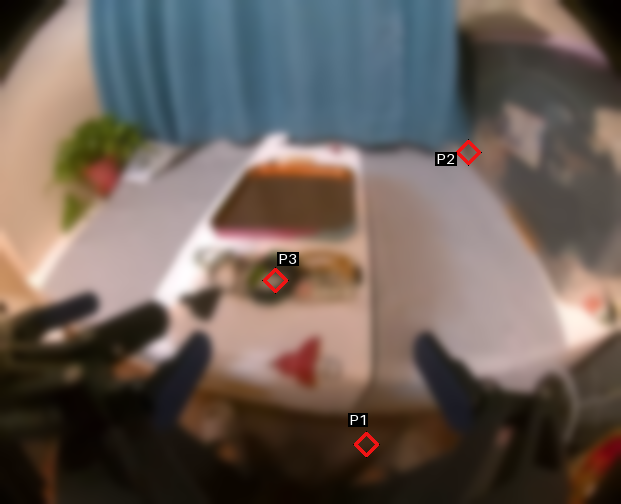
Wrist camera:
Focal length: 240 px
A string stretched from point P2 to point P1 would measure 38.9 in.
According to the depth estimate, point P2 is 23.9 in from the camera.
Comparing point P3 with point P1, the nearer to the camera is point P3.
